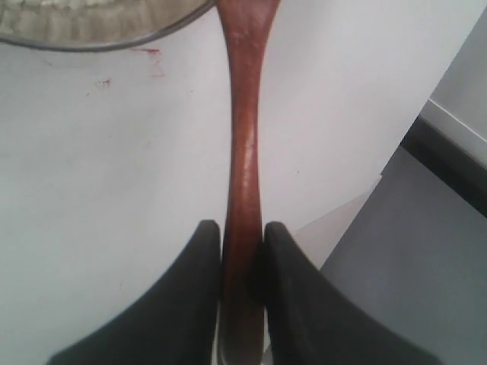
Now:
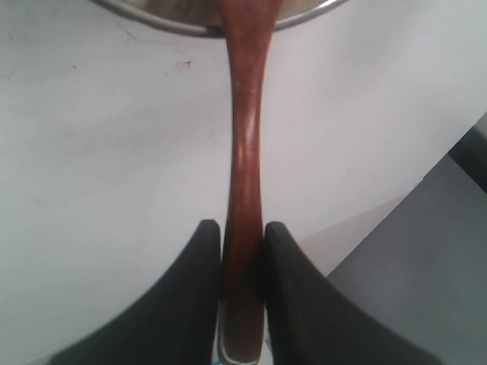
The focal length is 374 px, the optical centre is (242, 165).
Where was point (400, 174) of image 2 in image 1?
[348, 168]
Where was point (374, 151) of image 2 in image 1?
[315, 148]
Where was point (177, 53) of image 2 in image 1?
[95, 74]
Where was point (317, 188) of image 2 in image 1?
[267, 188]
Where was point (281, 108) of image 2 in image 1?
[210, 115]
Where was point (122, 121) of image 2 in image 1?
[53, 140]
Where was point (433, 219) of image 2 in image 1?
[397, 210]
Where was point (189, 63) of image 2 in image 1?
[108, 82]
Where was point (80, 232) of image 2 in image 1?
[30, 251]
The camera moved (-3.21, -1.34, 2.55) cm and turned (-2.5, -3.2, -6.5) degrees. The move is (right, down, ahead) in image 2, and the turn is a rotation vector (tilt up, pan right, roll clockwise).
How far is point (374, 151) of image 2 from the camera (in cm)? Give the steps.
Same point in image 1: (315, 148)
Lens distortion: small
Corrected for the turn = (315, 148) rotated by (2.5, 3.2, 6.5) degrees = (340, 141)
Shift in x = 340 - 374 = -34 px
Pixels from centre = 340 - 242 = 98 px
Depth = (focal length · move right - pixels from centre · move ahead) / shift = (374 · (-3.21) - 98 · 2.55) / (-34) = (-1200.54 - 249.9) / (-34) = -1450.44 / (-34) = 42.7 cm
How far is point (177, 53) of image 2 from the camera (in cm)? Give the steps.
Same point in image 1: (95, 74)
Lens distortion: small
Corrected for the turn = (95, 74) rotated by (2.5, 3.2, 6.5) degrees = (129, 44)
Shift in x = 129 - 177 = -48 px
Pixels from centre = 129 - 242 = -113 px
Depth = (focal length · move right - pixels from centre · move ahead) / shift = (374 · (-3.21) - (-113) · 2.55) / (-48) = (-1200.54 - (-288.15)) / (-48) = -912.39 / (-48) = 19.0 cm
